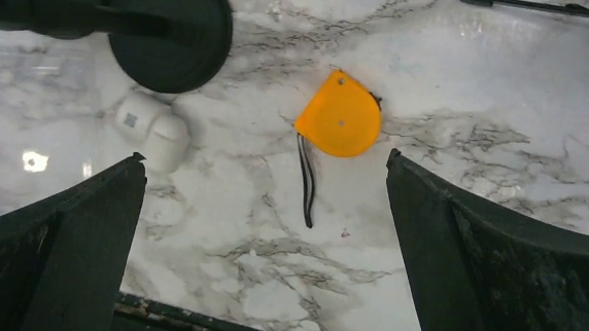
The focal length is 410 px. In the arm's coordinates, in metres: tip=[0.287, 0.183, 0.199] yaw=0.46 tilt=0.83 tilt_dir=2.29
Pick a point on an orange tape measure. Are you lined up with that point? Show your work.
Orange tape measure: at (341, 116)
Going straight down, the gripper lands at: (330, 122)
Gap right in the picture ≈ 0.008 m
Gap up in the picture ≈ 0.005 m
Picture right, in the arm's axes = (cos(yaw), sin(yaw)) = (cos(0.46), sin(0.46)) = (0.896, 0.444)
Picture up, in the arm's axes = (-sin(yaw), cos(yaw)) = (-0.444, 0.896)
Move = gap right × picture right + gap up × picture up = 0.008 × (0.896, 0.444) + 0.005 × (-0.444, 0.896) = (0.005, 0.008) m
New position = tip + move = (0.287, 0.183) + (0.005, 0.008) = (0.292, 0.191) m
Distance to move = √(0.005² + 0.008²) = 0.009 m
Lined up (within 0.02 m)? 0.009 < 0.02, so yes
